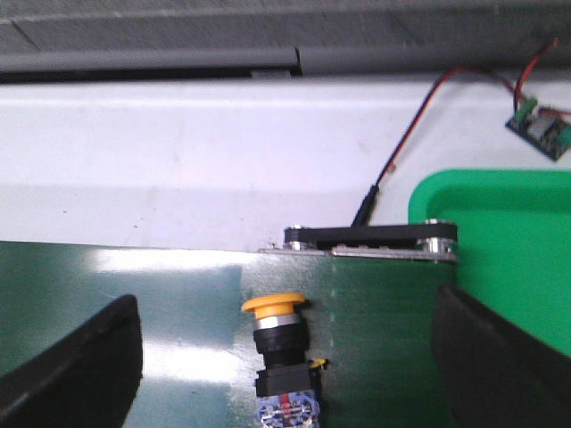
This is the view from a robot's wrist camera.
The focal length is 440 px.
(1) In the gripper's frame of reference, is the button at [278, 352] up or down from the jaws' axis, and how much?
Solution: down: 10.1 cm
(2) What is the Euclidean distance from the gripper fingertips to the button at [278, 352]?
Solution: 15.1 cm
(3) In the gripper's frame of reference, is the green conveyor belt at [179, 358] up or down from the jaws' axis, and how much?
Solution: down: 11.7 cm
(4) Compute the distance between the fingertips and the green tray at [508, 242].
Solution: 27.9 cm
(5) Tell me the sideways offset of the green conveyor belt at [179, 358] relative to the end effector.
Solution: left: 6.8 cm
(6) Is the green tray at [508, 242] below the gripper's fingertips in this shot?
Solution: no
